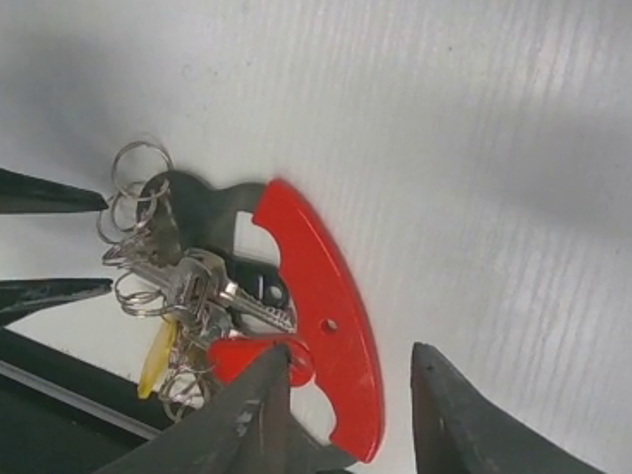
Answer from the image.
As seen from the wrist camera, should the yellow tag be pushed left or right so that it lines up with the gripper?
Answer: right
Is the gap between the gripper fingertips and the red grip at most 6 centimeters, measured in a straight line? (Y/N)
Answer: N
